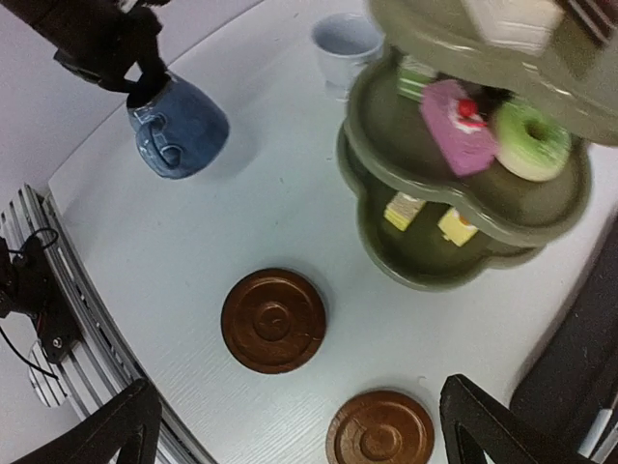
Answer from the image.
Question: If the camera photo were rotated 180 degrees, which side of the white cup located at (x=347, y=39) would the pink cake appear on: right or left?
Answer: left

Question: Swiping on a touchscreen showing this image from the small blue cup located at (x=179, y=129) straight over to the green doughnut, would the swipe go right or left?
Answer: right

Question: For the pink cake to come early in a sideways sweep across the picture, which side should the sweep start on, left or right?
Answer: right

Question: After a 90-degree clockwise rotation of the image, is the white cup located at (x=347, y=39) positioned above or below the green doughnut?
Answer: above

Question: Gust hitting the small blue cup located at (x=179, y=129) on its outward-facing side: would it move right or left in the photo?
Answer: right

